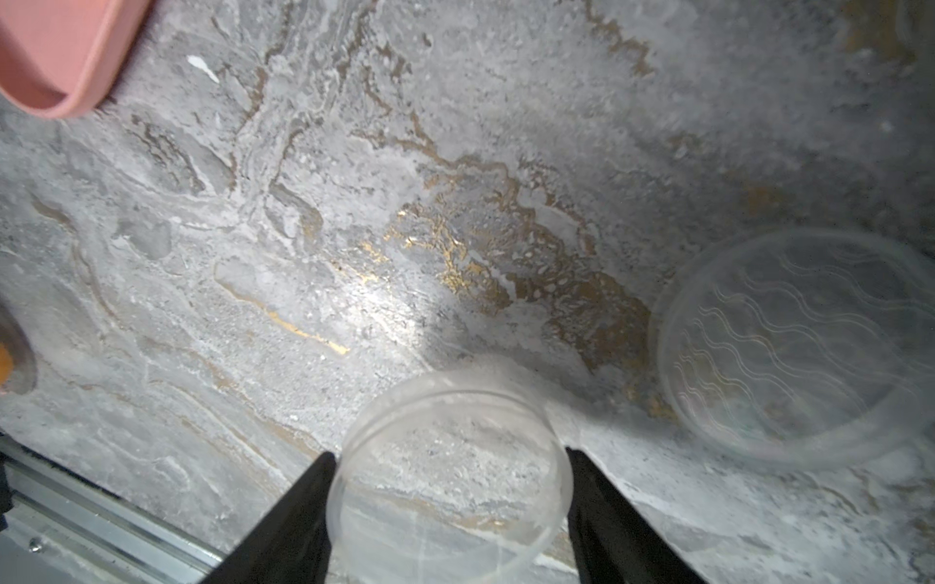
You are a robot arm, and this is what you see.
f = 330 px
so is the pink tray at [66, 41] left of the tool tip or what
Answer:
yes
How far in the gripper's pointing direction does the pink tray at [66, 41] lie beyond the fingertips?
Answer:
9.5 centimetres
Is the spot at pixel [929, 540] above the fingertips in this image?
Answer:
no
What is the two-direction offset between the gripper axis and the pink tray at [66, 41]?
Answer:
left: 15.8 centimetres, up: 11.2 centimetres
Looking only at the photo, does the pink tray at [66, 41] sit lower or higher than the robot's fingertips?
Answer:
higher
